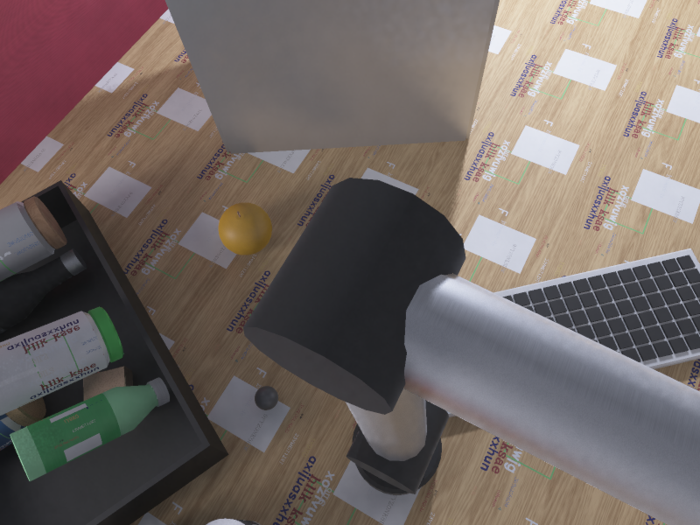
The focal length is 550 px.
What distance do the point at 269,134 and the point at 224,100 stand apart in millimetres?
85

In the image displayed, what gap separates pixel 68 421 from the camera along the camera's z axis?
55.1cm

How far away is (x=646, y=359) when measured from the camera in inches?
24.60

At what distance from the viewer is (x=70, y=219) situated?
0.757 meters

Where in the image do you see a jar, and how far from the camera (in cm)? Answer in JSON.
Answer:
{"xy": [27, 235], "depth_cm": 62.8}

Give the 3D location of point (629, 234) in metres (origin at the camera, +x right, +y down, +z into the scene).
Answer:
(0.362, -0.037, 0.714)

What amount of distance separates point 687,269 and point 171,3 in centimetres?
66.6

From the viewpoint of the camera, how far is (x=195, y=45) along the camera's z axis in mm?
626

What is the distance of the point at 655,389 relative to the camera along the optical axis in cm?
21.6

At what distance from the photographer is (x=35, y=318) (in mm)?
702

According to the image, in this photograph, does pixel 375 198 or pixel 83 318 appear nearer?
pixel 375 198

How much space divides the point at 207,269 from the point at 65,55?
53.2 centimetres

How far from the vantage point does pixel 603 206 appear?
73.3 centimetres

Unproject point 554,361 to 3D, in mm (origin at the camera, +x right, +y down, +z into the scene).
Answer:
(80, 39, 216)

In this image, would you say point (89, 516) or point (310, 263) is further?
point (89, 516)

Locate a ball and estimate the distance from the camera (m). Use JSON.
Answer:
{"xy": [266, 397], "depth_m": 0.618}

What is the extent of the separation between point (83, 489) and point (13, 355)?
0.179m

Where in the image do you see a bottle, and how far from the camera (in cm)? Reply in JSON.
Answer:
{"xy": [86, 426], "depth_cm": 55.4}

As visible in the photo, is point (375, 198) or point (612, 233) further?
point (612, 233)

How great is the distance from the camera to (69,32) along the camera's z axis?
3.098ft
